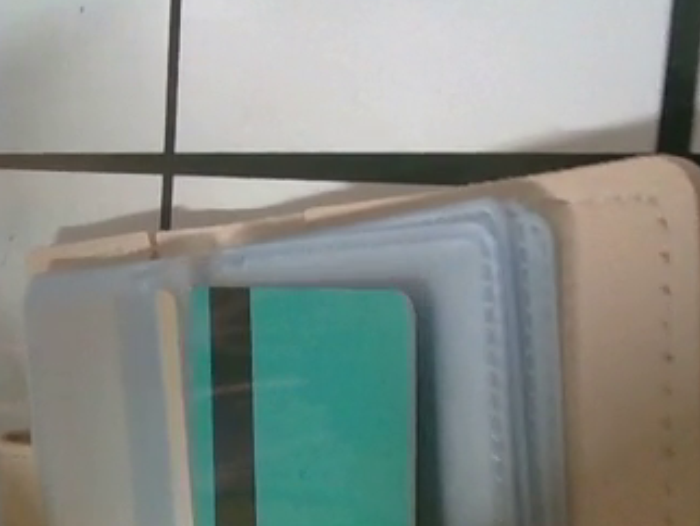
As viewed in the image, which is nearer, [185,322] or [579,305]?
[579,305]

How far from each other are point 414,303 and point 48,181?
13.2cm

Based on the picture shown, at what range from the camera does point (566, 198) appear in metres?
0.082

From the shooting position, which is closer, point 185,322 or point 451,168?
point 451,168

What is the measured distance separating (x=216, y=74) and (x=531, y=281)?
8.2 cm

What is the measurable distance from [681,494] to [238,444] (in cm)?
6.5

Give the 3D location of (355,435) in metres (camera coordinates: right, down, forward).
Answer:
(0.001, 0.020, 0.100)

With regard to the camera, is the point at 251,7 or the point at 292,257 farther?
the point at 251,7

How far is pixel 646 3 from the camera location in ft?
0.282

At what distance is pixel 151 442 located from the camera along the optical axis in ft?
0.468

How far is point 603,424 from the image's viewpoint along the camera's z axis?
0.078m

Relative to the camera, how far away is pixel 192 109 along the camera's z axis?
153 millimetres

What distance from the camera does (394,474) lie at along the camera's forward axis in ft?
0.312

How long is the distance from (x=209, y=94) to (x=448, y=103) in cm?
5.6

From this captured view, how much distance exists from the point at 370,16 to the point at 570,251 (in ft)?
0.170

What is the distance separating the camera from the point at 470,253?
0.288 feet

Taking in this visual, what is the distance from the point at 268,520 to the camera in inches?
4.51

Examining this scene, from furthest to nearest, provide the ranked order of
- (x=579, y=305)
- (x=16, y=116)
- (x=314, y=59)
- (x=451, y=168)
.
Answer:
(x=16, y=116) → (x=314, y=59) → (x=451, y=168) → (x=579, y=305)

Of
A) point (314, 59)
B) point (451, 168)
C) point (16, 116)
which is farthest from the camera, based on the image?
point (16, 116)

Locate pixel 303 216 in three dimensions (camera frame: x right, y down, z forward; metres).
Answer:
(-0.007, -0.007, 0.126)

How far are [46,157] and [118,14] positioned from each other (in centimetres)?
4.4

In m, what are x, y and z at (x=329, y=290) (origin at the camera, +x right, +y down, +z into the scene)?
(-0.002, 0.003, 0.104)

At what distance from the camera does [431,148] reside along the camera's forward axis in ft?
0.355
